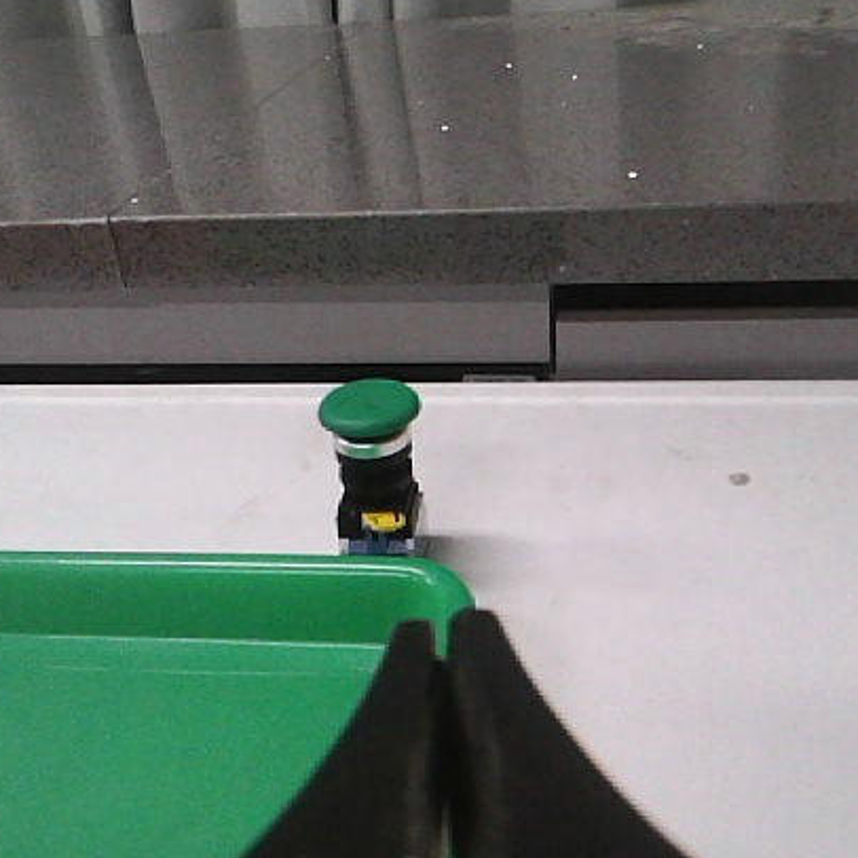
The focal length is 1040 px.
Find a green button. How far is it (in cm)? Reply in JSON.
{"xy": [368, 408], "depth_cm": 38.3}
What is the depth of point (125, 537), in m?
0.46
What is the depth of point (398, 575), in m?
0.38
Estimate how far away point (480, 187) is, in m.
0.54
